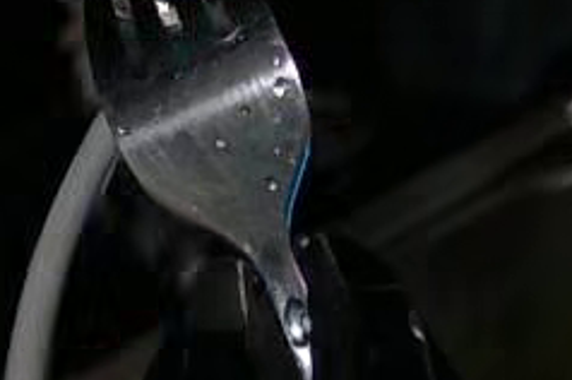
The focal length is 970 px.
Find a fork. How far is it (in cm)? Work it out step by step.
Position in the image: (200, 85)
Edge pixels: (104, 101), (282, 36)
Size in the image = √((282 − 104)² + (101 − 36)²) = 189 px
Actual size ≈ 2.3 cm
Depth = focal length × actual size / size in the image = 970 × 2.3 / 189 = 11.8 cm
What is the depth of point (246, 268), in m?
0.097
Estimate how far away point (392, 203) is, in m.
0.494
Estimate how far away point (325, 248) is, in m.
0.096
